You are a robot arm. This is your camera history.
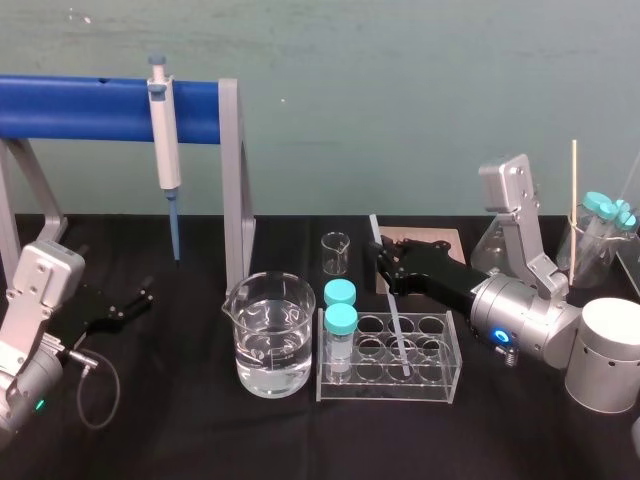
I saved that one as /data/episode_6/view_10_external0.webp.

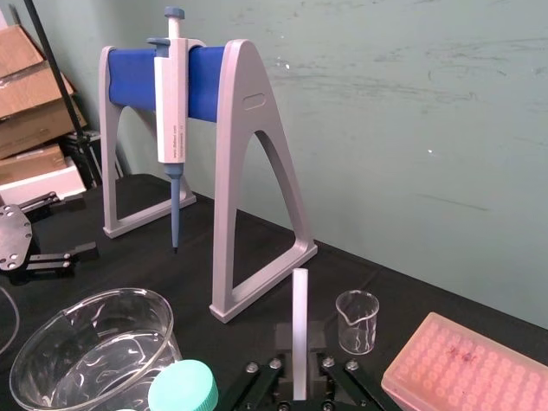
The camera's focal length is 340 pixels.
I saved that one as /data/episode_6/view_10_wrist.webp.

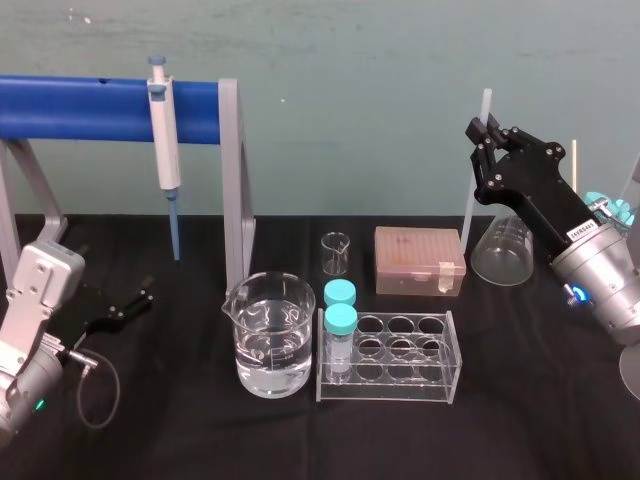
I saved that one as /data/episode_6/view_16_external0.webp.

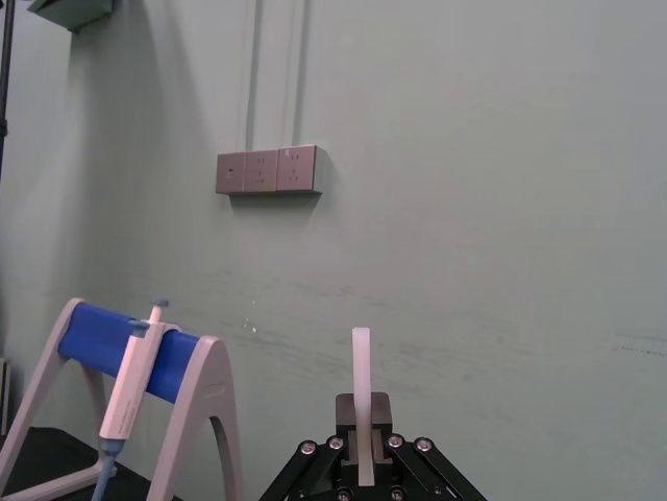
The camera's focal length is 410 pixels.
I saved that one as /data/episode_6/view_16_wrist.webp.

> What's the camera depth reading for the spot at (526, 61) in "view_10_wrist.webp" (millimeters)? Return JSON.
{"estimate_mm": 455}
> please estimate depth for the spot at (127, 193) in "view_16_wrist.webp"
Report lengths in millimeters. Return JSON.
{"estimate_mm": 1131}
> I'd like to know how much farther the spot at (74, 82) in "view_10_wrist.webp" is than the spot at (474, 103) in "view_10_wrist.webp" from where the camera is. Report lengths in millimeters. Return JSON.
{"estimate_mm": 1097}
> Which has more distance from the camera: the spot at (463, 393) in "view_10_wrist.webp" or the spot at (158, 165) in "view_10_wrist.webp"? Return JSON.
{"estimate": "spot at (158, 165) in \"view_10_wrist.webp\""}
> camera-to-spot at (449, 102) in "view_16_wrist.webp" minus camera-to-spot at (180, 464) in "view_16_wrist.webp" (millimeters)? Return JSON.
{"estimate_mm": 286}
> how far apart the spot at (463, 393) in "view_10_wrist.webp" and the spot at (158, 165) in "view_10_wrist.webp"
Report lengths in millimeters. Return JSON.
{"estimate_mm": 1372}
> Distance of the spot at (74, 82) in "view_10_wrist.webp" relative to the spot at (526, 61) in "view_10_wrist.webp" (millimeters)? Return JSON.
{"estimate_mm": 1769}
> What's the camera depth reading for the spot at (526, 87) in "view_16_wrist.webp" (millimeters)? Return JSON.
{"estimate_mm": 620}
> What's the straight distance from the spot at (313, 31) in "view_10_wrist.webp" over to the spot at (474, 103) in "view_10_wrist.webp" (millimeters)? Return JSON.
{"estimate_mm": 322}
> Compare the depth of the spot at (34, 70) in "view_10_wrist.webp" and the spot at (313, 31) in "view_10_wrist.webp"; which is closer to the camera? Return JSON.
{"estimate": "spot at (313, 31) in \"view_10_wrist.webp\""}
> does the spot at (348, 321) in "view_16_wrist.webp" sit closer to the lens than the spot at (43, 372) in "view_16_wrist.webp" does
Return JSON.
{"estimate": false}
